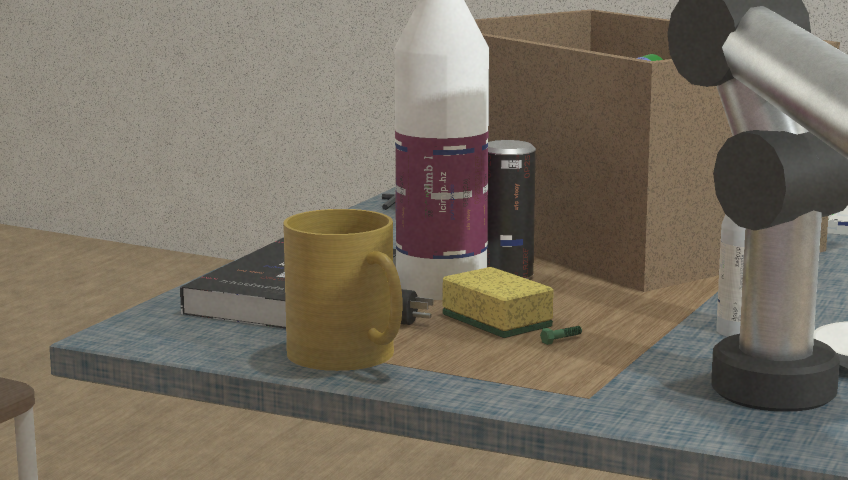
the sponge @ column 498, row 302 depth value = 1.3 metres.
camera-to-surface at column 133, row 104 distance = 4.8 metres.
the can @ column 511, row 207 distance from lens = 1.5 metres.
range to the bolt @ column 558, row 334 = 1.3 metres.
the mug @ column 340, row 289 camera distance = 1.2 metres.
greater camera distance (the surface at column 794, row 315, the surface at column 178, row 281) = The surface at column 178, row 281.
